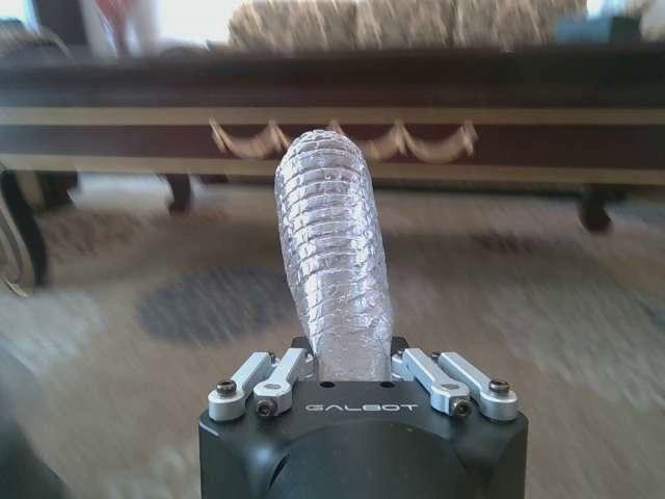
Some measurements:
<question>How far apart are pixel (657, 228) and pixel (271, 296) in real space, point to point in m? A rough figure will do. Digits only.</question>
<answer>1.4</answer>
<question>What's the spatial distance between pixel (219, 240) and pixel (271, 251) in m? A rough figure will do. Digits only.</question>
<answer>0.2</answer>
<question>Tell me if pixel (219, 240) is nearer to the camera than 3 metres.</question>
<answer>yes</answer>
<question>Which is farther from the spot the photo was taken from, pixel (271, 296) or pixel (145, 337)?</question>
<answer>pixel (271, 296)</answer>
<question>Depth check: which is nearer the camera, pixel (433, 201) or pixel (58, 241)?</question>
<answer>pixel (58, 241)</answer>
